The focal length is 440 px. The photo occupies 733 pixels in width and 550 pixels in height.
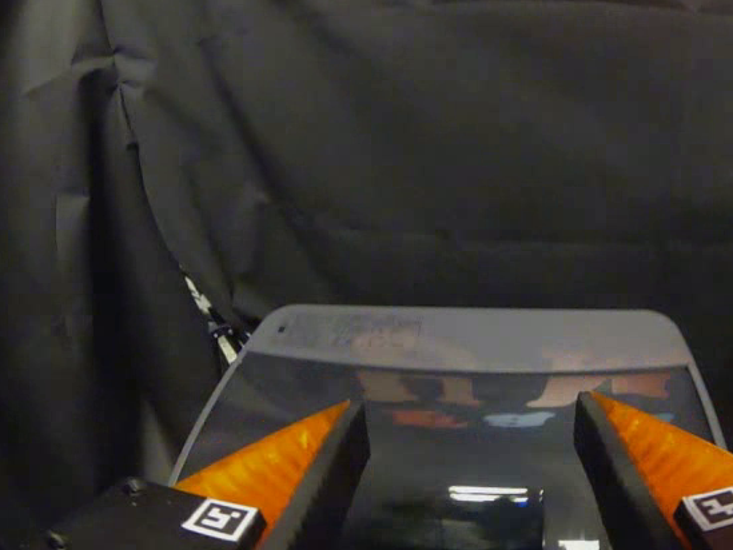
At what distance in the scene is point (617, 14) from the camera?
1.165 ft

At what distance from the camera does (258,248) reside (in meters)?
0.790

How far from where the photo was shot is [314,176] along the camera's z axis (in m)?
0.650

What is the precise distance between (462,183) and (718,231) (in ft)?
1.269

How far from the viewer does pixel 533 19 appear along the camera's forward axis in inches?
15.68

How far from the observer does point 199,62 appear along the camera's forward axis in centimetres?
58.7

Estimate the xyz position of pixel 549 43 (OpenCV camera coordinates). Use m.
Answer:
(0.201, -0.311, 0.410)

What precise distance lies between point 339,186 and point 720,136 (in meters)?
0.546

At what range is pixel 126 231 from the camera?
0.690 meters

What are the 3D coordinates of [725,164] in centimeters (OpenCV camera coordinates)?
(46.1, -16.0, 41.1)

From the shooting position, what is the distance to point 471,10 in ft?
1.368

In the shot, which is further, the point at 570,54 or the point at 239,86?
the point at 239,86

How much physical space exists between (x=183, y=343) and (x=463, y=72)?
2.514 ft

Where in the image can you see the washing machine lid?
[457,373]

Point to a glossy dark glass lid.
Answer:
(457, 485)

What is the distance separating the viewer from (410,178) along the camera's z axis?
59.2 centimetres

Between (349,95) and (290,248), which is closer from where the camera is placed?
(349,95)

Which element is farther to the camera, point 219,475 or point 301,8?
point 301,8

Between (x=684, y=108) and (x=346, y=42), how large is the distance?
0.449 meters
